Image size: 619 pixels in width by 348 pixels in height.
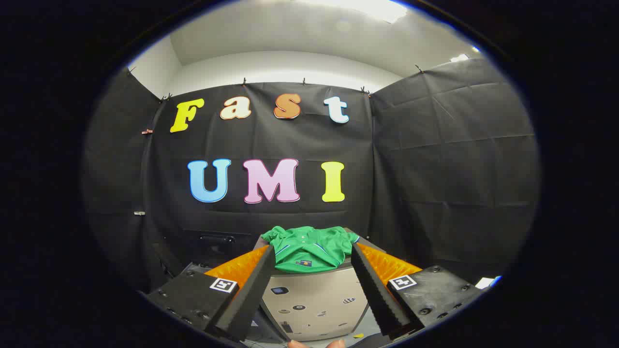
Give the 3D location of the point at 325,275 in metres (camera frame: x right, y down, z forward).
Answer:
(0.029, 0.276, 0.333)

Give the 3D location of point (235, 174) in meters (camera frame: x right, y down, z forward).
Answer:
(-0.499, -0.047, 0.922)

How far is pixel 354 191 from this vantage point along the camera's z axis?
108.8 centimetres

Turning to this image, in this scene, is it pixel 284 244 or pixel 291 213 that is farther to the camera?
pixel 291 213

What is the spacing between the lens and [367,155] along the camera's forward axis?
1127 mm

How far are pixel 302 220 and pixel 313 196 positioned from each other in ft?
0.64

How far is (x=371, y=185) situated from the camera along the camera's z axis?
1118mm

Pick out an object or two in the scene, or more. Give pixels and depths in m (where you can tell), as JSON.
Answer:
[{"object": "green shirt", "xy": [309, 249], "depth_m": 0.390}, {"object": "washing machine", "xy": [314, 299]}]

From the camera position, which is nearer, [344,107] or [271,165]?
[271,165]

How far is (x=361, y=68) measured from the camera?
4.215 feet

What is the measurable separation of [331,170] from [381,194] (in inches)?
15.83

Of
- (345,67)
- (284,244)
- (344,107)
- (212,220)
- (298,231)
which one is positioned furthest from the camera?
(345,67)

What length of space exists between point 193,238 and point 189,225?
1.308 feet

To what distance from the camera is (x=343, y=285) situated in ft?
1.10

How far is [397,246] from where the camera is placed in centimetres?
85.6

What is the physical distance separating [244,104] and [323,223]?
112.7 centimetres

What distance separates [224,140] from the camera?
91.6 cm

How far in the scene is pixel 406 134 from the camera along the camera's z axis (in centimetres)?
84.2
